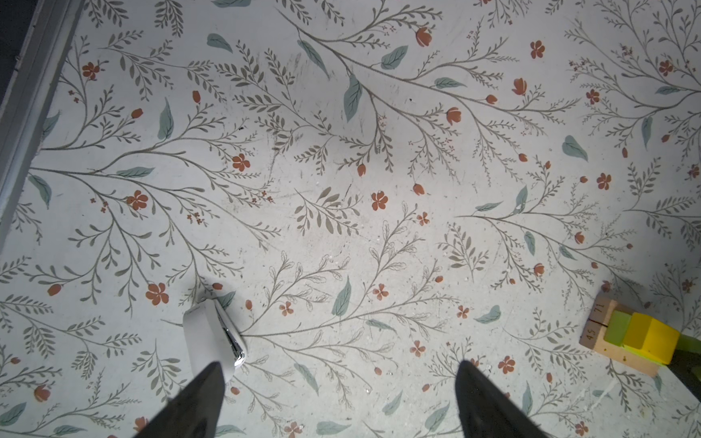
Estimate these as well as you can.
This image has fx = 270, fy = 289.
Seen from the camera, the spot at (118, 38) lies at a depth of 22 cm.
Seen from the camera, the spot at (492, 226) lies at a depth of 27 cm.
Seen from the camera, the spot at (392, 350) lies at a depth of 26 cm.
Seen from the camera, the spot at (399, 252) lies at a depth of 26 cm.
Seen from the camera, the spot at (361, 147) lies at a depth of 25 cm.
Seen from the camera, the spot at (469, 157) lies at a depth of 27 cm.
